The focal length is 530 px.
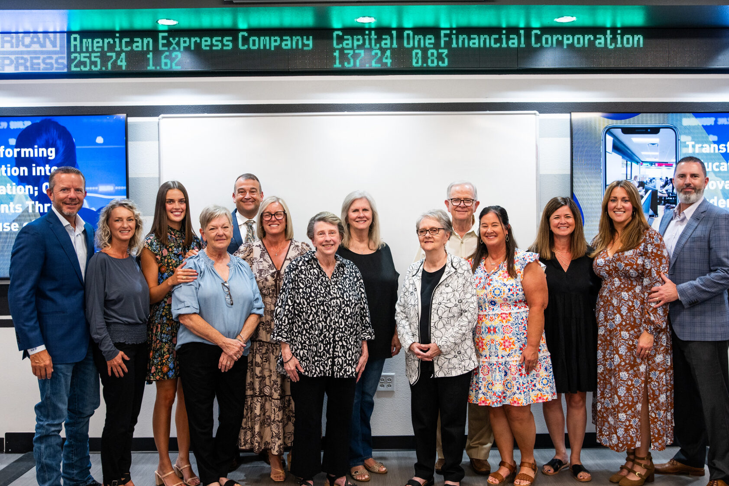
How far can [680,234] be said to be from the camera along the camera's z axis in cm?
321

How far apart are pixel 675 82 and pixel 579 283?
6.20 feet

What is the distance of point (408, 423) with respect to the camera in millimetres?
3901

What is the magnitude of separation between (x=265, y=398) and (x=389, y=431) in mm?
1153

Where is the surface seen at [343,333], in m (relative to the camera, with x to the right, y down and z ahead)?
(-0.11, 0.50, 2.92)

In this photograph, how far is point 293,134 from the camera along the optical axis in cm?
389

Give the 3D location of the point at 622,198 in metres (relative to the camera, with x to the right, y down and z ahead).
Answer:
(1.52, -0.26, 3.17)

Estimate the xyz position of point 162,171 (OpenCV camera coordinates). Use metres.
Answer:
(-1.46, -0.52, 3.87)

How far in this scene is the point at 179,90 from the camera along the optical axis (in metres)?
3.92

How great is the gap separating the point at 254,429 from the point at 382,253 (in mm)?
1297

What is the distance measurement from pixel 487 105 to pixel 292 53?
4.81 ft

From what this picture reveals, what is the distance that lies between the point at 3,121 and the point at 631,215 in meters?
4.26

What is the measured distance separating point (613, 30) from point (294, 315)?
10.0ft

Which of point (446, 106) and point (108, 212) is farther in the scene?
point (446, 106)

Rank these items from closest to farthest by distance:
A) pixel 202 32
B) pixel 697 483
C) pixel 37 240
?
pixel 37 240 < pixel 697 483 < pixel 202 32

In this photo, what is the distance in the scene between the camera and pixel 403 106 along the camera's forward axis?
12.9ft

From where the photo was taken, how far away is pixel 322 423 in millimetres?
3809

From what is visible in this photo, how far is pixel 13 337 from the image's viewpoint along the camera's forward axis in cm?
389

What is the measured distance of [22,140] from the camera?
3.83 metres

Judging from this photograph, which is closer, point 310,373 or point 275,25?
point 310,373

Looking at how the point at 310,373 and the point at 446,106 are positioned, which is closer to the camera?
the point at 310,373

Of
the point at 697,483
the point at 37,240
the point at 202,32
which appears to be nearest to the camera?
the point at 37,240

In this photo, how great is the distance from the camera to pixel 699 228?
3.14 m
